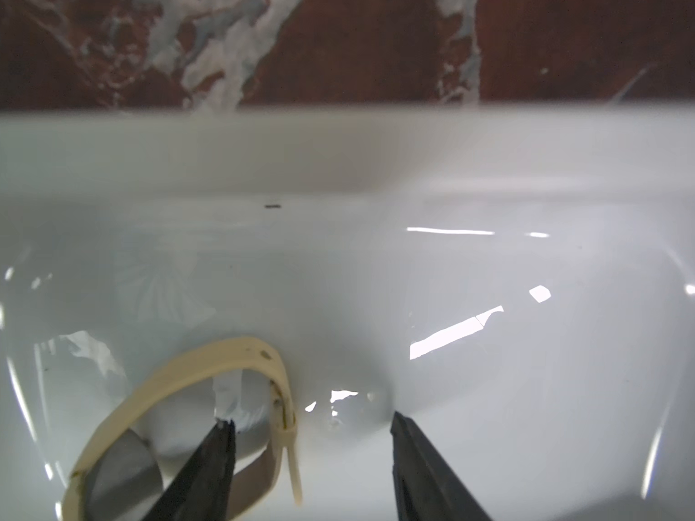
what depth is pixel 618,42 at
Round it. ~8 cm
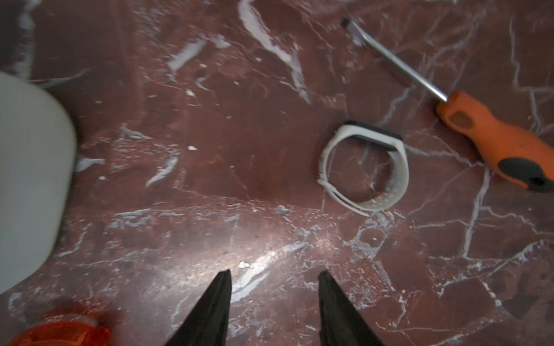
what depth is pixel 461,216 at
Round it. ~17 cm
